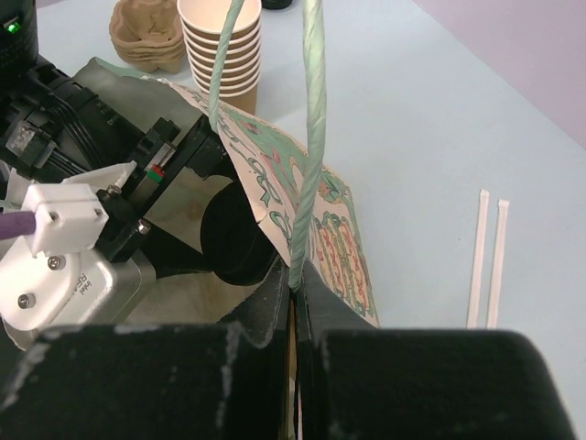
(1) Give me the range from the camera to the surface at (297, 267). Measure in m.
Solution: 0.116 metres
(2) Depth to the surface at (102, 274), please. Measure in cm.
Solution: 13.1 centimetres
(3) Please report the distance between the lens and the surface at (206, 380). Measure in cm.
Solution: 3.0 centimetres
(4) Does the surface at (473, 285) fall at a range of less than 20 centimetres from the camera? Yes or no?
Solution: No
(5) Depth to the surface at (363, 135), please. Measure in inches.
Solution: 21.3 inches
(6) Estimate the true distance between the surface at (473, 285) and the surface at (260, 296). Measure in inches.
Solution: 16.9 inches
